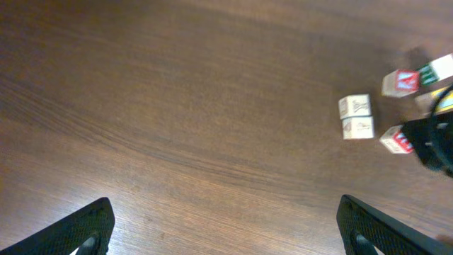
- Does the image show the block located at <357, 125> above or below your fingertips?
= Above.
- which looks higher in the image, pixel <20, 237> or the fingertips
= The fingertips.
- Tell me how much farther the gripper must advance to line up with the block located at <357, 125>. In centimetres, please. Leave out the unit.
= 22.5
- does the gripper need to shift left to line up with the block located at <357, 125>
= No.
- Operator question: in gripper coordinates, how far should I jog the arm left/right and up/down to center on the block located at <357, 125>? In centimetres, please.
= right by 18.7 / down by 6.8
